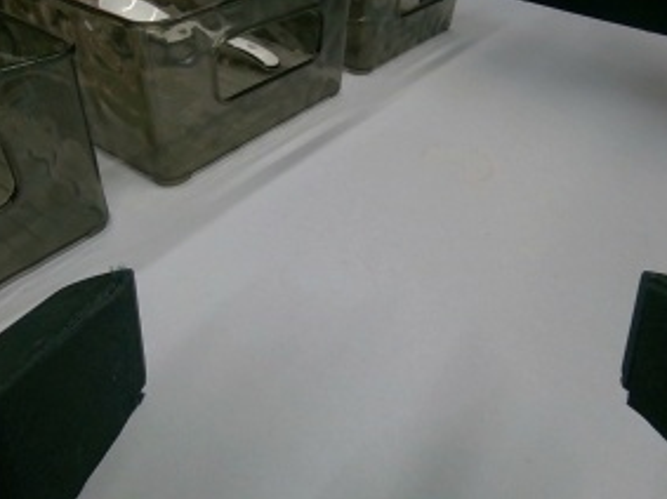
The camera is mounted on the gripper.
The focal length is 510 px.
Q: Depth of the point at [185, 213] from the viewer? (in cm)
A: It's roughly 23.6 cm from the lens.
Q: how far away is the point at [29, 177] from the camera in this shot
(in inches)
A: I'd say 7.2 in.
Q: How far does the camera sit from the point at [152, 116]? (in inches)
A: Its depth is about 8.8 in.
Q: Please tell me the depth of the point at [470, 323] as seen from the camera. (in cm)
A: It's 20.2 cm away.
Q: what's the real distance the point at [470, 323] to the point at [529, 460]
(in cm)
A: 5.6 cm
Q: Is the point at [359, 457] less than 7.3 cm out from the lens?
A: nope
